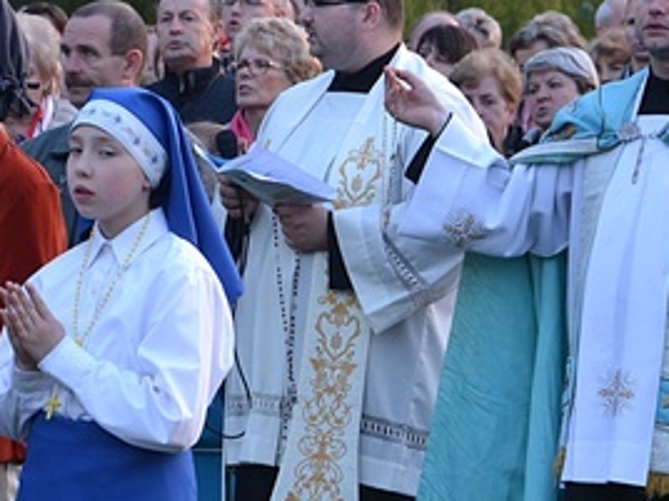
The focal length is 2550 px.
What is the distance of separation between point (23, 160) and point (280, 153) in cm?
224

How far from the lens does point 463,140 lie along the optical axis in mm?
7226

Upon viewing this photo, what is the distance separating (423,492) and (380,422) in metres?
0.73

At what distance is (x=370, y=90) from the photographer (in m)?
7.97

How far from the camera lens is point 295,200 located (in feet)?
25.0

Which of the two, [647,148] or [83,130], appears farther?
[647,148]

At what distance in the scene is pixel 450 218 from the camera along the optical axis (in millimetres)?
7121

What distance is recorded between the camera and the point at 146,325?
541cm

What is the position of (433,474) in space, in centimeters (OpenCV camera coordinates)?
(28, 63, 713)

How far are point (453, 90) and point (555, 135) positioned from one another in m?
0.57

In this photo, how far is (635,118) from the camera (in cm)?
706

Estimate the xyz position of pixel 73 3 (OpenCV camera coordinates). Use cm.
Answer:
(-235, -223, 2306)

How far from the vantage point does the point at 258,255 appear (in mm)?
8085

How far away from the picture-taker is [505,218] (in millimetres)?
7067

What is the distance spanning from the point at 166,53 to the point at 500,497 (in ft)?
9.67

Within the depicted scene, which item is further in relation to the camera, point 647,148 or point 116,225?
point 647,148

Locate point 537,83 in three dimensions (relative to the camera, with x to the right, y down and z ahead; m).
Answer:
(0.78, -0.64, 9.76)

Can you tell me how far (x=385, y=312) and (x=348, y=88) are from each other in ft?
2.57

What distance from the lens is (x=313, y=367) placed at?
7859 mm

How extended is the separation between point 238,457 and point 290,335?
42 centimetres
